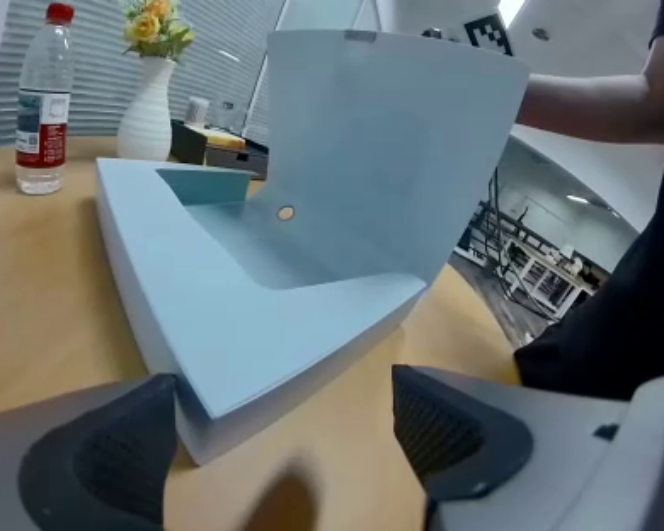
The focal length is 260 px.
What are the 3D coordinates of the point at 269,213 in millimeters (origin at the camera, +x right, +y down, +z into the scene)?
(-90, -76, 364)

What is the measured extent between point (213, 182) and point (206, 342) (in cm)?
29.6

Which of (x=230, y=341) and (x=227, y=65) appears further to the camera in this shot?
(x=227, y=65)

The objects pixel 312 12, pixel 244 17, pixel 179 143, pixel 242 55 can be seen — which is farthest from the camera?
pixel 312 12

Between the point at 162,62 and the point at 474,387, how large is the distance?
52.7cm

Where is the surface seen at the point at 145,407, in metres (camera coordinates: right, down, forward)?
(-0.052, 0.043, 0.058)

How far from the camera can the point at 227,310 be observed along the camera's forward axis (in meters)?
0.116

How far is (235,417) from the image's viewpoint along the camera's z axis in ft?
0.284

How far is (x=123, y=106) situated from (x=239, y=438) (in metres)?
0.895

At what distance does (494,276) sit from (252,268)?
4.643 meters

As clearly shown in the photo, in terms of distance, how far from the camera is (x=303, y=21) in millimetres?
1060

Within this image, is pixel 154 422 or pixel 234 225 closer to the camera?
pixel 154 422

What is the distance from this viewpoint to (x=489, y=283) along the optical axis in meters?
3.583

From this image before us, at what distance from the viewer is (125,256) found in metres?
0.122

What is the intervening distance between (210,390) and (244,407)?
0.047 feet

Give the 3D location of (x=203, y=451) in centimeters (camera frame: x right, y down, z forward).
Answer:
(-5.2, 8.3, 9.1)

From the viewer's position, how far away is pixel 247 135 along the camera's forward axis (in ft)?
3.942

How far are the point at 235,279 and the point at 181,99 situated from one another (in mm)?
955

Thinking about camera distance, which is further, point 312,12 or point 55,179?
point 312,12

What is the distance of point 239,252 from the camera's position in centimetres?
28.3

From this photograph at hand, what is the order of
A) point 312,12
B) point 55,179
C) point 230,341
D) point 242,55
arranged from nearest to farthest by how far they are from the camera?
point 230,341
point 55,179
point 242,55
point 312,12

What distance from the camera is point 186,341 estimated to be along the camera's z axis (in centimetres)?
9.3

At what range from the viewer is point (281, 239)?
1.131 feet
